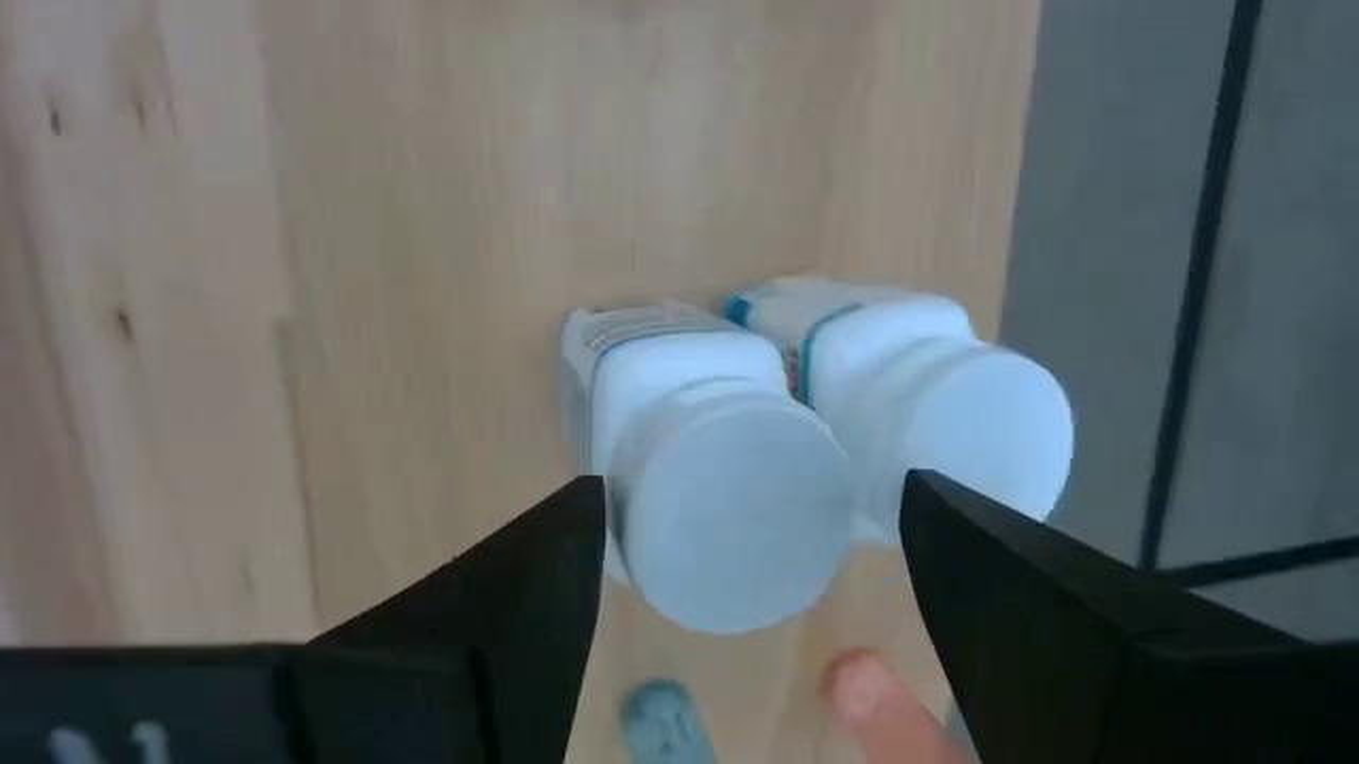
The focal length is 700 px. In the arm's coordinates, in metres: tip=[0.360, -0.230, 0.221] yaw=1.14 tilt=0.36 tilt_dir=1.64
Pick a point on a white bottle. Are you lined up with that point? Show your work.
White bottle: pixel (718, 457)
Where the gripper would land: (754, 505)
Offset right in the picture: about -0.006 m
Offset up in the picture: about 0.008 m
Picture right, in the arm's axes = (cos(yaw), sin(yaw)) = (cos(1.14), sin(1.14)) = (0.418, 0.909)
Picture up, in the arm's axes = (-sin(yaw), cos(yaw)) = (-0.909, 0.418)
Move = offset right * picture right + offset up * picture up = -0.006 * (0.418, 0.909) + 0.008 * (-0.909, 0.418) = (-0.010, -0.002) m
Target = tip + move = (0.360, -0.230) + (-0.010, -0.002) = (0.350, -0.232) m
Distance to move = sqrt((-0.010)^2 + (-0.002)^2) = 0.010 m
Lined up (within 0.02 m)? 0.010 < 0.02, so yes
